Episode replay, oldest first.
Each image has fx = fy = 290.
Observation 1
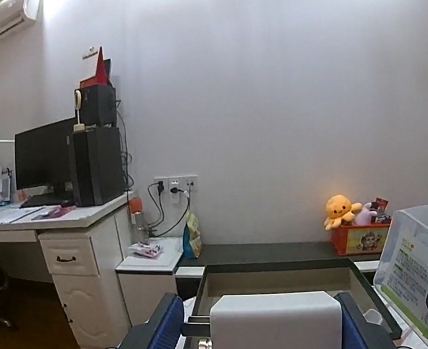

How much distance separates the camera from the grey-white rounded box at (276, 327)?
0.08 meters.
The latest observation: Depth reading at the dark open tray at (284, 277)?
0.48 meters.
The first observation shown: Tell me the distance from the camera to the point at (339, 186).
1.40 meters.
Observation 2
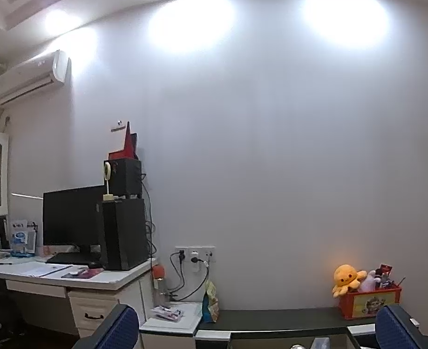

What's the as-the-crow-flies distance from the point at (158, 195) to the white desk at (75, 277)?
0.68 meters.
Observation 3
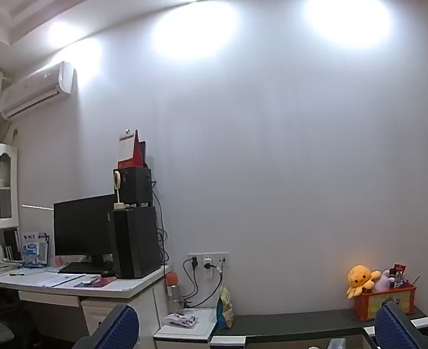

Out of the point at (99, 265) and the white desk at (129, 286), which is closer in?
The white desk at (129, 286).
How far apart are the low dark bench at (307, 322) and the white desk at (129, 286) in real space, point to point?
0.92 meters.
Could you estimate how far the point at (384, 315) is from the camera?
0.08 meters.
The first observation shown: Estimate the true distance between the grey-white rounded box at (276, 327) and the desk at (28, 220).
1.38 meters.
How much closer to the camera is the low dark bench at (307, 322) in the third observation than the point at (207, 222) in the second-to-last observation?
0.31 meters.
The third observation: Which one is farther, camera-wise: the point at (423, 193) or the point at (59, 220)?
The point at (59, 220).
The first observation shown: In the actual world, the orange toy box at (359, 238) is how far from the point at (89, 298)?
1.28 meters.
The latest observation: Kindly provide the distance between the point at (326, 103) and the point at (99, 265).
1.63 meters.
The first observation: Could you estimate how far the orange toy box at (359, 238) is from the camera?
1.21 meters.
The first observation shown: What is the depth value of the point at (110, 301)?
1.14 meters.
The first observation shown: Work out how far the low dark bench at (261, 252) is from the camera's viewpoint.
1.38 meters.
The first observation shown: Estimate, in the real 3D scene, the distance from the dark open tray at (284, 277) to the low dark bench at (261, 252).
0.93 meters.
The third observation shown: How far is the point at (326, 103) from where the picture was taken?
1.54 meters.
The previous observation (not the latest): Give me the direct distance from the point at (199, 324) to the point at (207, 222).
0.56 meters.
